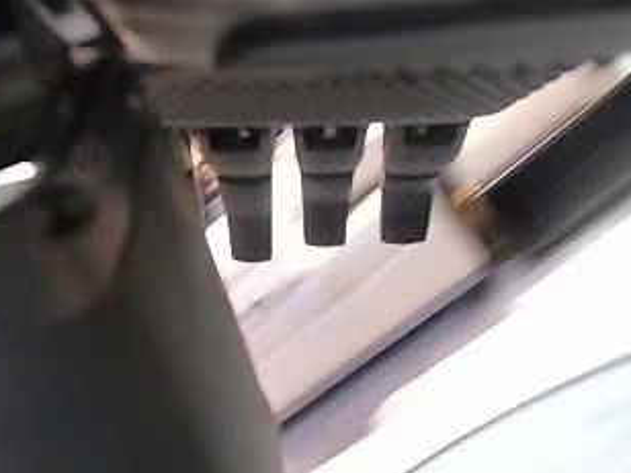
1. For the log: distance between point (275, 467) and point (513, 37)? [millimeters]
55
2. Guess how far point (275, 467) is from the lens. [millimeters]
76
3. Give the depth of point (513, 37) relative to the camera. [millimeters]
54
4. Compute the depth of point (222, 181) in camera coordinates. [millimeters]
143
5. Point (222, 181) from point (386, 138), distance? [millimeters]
38
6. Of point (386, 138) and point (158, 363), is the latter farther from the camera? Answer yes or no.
No.
